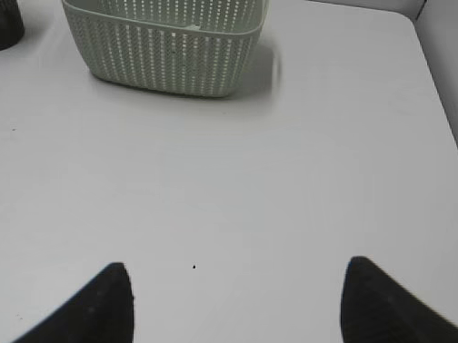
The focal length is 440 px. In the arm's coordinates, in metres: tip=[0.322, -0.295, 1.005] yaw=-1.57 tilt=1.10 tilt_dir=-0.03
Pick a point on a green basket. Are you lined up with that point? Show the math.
Green basket: pixel (169, 41)
Going straight down, the gripper lands: below the picture
Offset right in the picture ≈ -0.054 m
Offset up in the picture ≈ 0.334 m
Picture right, in the arm's axes = (cos(yaw), sin(yaw)) = (cos(-1.57), sin(-1.57)) = (0.001, -1.000)
Picture up, in the arm's axes = (-sin(yaw), cos(yaw)) = (1.000, 0.001)
Move = offset right * picture right + offset up * picture up = -0.054 * (0.001, -1.000) + 0.334 * (1.000, 0.001) = (0.334, 0.054) m
New position = tip + move = (0.322, -0.295) + (0.334, 0.054) = (0.656, -0.241) m
Distance to move = sqrt(0.334^2 + 0.054^2) = 0.338 m
Lined up (within 0.02 m)? 0.338 >= 0.02, so no
